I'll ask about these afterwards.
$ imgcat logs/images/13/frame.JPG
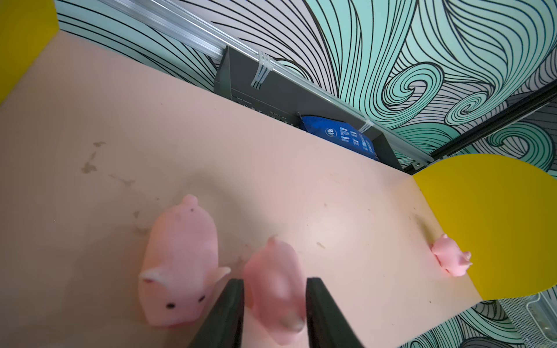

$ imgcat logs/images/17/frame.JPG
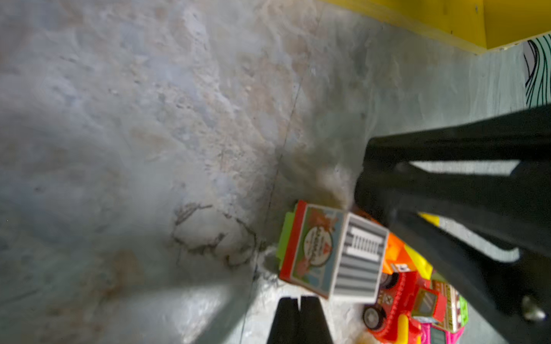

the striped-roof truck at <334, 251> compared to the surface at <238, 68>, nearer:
The striped-roof truck at <334, 251>.
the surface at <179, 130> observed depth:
9 cm.
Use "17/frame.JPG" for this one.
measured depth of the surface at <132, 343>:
8 cm.
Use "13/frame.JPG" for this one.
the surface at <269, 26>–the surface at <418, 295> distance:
38 cm.
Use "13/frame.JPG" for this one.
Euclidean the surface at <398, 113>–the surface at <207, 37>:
45 cm.
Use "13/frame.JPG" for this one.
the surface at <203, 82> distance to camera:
34 cm.
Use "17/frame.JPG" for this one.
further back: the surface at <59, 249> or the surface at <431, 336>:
The surface at <431, 336>.
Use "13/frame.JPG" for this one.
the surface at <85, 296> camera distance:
8 cm.
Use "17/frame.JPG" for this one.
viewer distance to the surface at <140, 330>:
8 cm.
